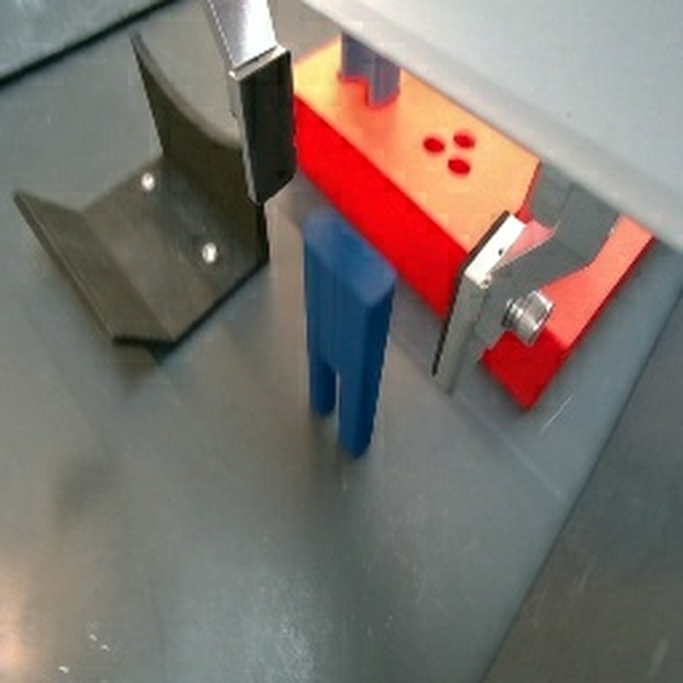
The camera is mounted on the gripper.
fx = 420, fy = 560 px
From the camera's viewpoint, the closer of the point at (625, 510) and the point at (158, 57) is the point at (625, 510).
The distance of the point at (542, 273) from the point at (548, 393) is about 170 millimeters.
The point at (548, 393) appears at a camera distance of 241 millimeters.
Between the point at (542, 273) and the point at (457, 169), the one lying at greater depth is the point at (457, 169).
